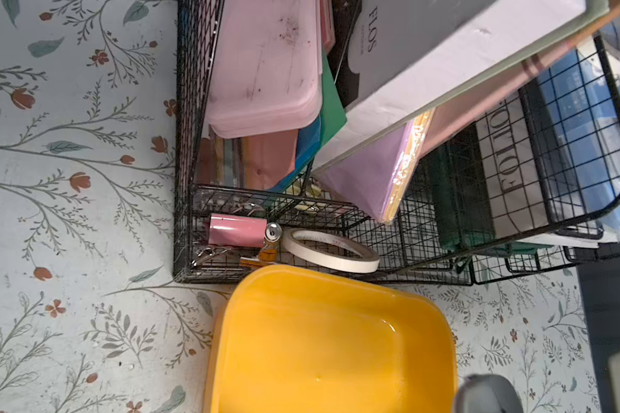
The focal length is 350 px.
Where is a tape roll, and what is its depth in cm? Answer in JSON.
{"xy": [364, 263], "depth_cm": 30.0}
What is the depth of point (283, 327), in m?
0.34
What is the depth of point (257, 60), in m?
0.24
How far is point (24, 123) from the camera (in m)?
0.28
